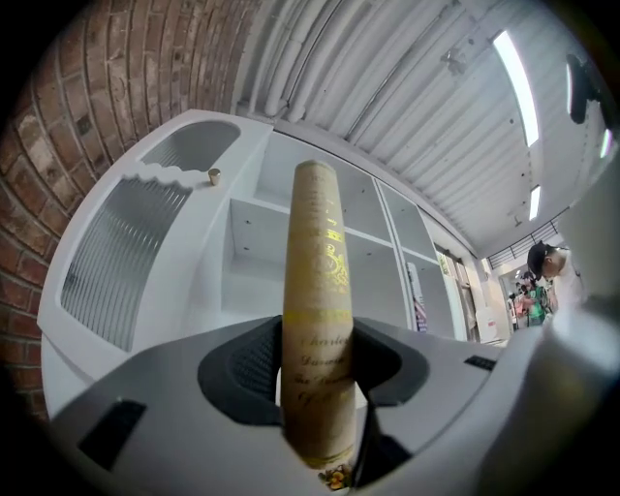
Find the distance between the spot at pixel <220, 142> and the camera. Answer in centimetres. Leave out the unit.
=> 26.8
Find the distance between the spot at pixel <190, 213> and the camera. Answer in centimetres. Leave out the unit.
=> 16.8
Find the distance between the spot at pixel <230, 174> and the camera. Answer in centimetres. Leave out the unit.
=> 22.4
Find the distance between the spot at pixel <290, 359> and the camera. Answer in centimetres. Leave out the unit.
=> 8.1
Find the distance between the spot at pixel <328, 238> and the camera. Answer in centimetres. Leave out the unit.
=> 10.4
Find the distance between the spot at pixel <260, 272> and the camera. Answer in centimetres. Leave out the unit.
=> 42.0
